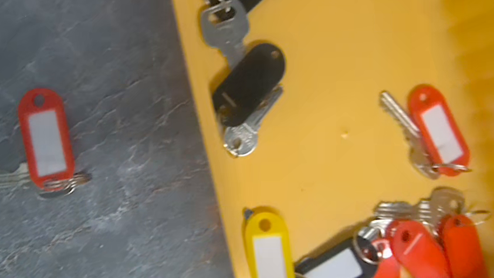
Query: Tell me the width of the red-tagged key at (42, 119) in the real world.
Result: ~2.2 cm
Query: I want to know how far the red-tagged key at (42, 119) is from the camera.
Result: ~19.9 cm
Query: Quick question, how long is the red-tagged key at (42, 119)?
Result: ~4.7 cm
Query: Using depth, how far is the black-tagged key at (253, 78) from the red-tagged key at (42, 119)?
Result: ~11.0 cm
